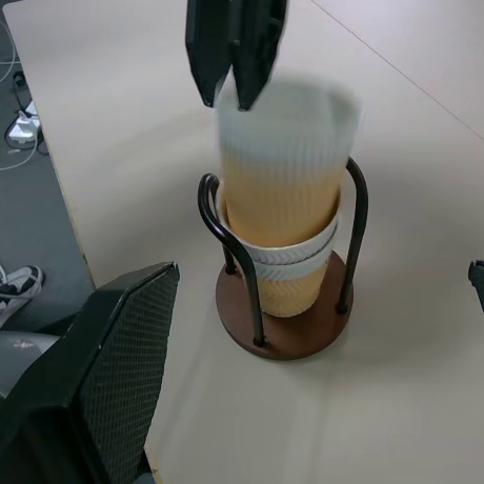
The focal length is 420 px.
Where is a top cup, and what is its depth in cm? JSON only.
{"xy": [284, 149], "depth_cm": 17.4}
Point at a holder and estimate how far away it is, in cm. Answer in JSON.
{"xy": [301, 336], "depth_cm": 29.0}
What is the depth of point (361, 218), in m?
0.22
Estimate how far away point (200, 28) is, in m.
0.19
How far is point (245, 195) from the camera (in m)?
0.20
